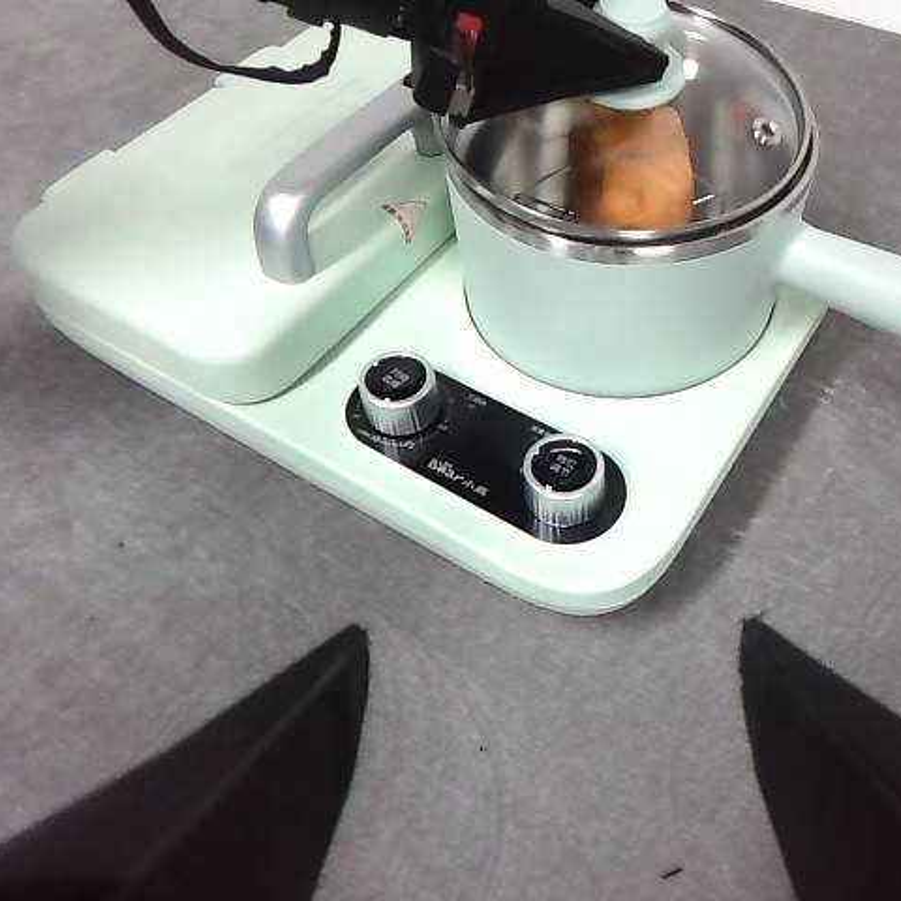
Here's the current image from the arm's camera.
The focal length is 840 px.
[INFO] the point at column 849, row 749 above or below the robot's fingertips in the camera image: below
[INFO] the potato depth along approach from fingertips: 0.262 meters
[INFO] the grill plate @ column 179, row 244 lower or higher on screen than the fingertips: higher
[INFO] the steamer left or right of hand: right
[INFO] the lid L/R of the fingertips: right
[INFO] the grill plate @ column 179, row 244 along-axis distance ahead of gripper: 0.299 meters
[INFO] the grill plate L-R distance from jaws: left: 0.173 meters
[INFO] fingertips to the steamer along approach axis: 0.222 meters
